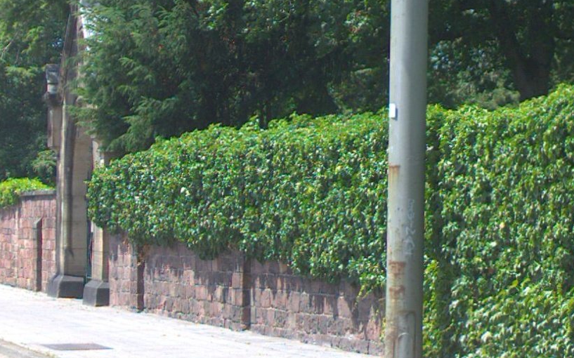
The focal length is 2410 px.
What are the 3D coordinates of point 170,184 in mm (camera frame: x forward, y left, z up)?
(33834, 1641, -74)

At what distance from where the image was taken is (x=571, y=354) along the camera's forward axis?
1852 centimetres

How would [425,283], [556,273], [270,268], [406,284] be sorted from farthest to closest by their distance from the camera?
[270,268], [406,284], [425,283], [556,273]

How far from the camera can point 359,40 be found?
1430 inches

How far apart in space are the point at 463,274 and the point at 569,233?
278 centimetres

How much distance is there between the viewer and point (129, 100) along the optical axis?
37.1 m

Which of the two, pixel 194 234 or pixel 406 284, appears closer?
pixel 406 284

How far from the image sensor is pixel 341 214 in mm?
24688

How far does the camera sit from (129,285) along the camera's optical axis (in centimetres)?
3860

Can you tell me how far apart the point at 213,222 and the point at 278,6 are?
3369mm

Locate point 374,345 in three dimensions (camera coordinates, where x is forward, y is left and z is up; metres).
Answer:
(24.47, -0.89, -1.69)

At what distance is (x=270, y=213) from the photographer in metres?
27.8

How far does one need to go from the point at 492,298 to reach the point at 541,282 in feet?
3.94

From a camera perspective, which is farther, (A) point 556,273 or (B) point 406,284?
(B) point 406,284

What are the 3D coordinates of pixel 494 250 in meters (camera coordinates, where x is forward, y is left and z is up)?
(20.23, -1.74, -0.59)

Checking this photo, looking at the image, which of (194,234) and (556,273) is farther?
(194,234)

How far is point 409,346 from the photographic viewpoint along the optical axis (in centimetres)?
2095

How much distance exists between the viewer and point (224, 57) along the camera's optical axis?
35811 mm

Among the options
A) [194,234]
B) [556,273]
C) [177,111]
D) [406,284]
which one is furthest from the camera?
[177,111]

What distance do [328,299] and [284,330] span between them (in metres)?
1.97

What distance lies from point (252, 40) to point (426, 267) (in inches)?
662

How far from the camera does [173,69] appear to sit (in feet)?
117

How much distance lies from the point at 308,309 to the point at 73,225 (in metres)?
17.8
